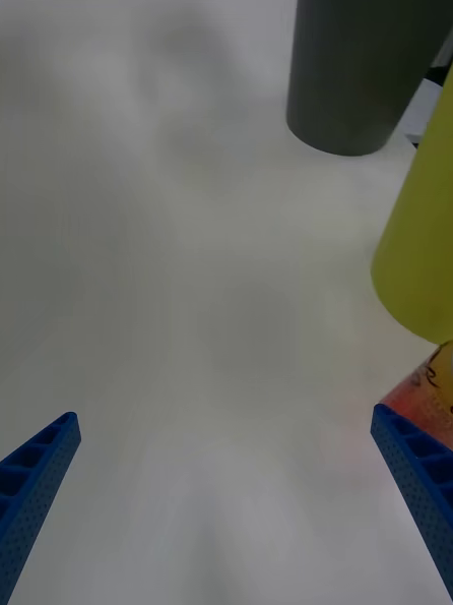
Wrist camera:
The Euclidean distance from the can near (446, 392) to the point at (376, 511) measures 4.9 inches.
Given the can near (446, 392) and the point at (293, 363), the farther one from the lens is the point at (293, 363).
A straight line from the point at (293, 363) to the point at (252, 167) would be 11.6 inches long.
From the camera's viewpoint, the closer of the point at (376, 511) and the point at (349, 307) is the point at (376, 511).
